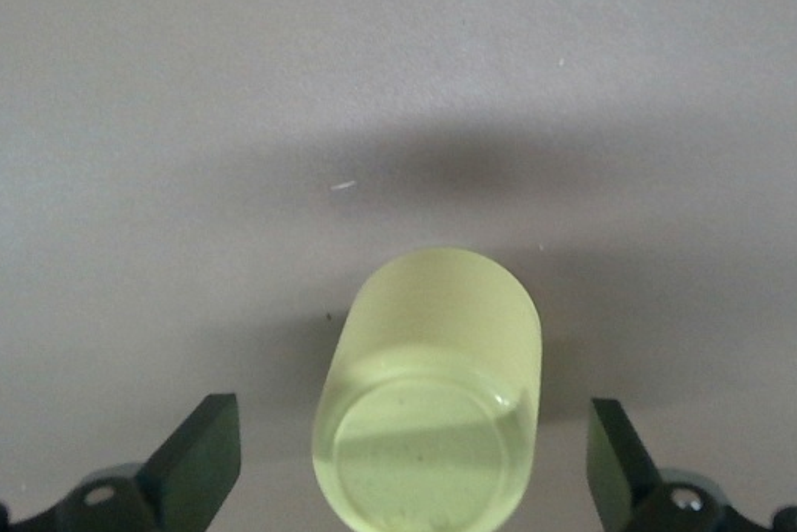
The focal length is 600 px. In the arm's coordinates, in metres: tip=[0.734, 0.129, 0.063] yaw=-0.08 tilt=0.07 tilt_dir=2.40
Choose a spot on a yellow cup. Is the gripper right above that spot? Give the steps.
Yellow cup: at (426, 419)
Going straight down, the gripper lands at: (420, 411)
Offset right in the picture ~ 0.004 m
Offset up in the picture ~ 0.006 m
Picture right, in the arm's axes = (cos(yaw), sin(yaw)) = (cos(-0.08), sin(-0.08)) = (0.997, -0.080)
Picture up, in the arm's axes = (-sin(yaw), cos(yaw)) = (0.080, 0.997)
Move = offset right * picture right + offset up * picture up = 0.004 * (0.997, -0.080) + 0.006 * (0.080, 0.997) = (0.004, 0.006) m
Target = tip + move = (0.734, 0.129) + (0.004, 0.006) = (0.738, 0.135) m
Distance to move = sqrt(0.004**2 + 0.006**2) = 0.007 m
Lined up (within 0.02 m)? 0.007 < 0.02, so yes
